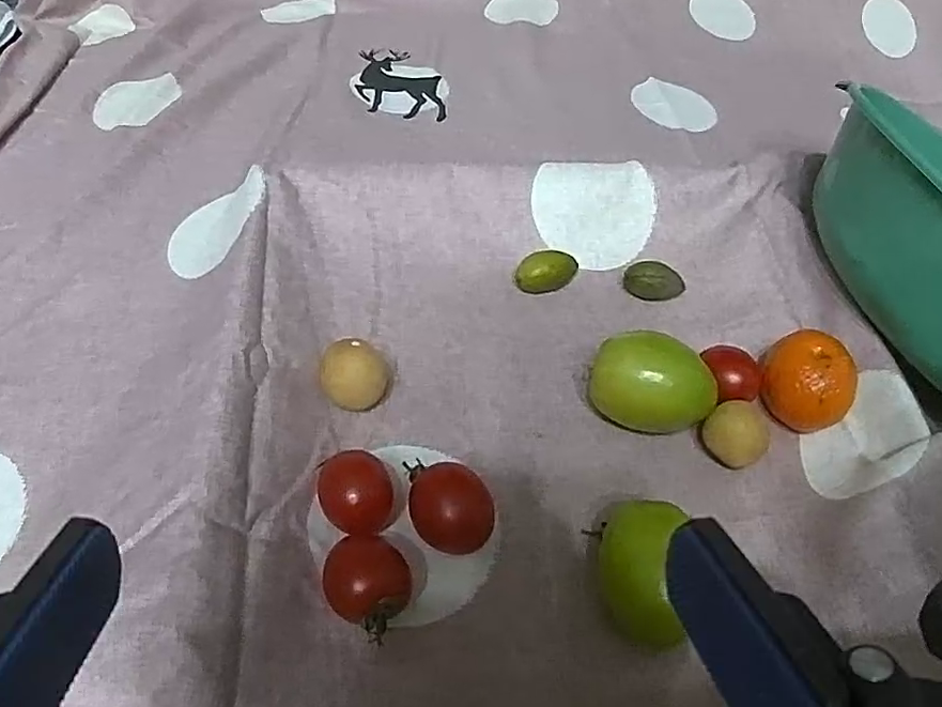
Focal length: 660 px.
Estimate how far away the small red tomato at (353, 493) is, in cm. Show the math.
Actual size ~ 2.6 cm
Edges: (317, 493), (394, 493)
Size in the image = 394 - 317 = 77 px
Distance = focal length * actual size / size in the image = 660 * 2.6 / 77 = 22.3 cm
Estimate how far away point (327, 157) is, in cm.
33.7
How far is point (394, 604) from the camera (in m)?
0.19
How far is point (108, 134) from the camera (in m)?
0.39
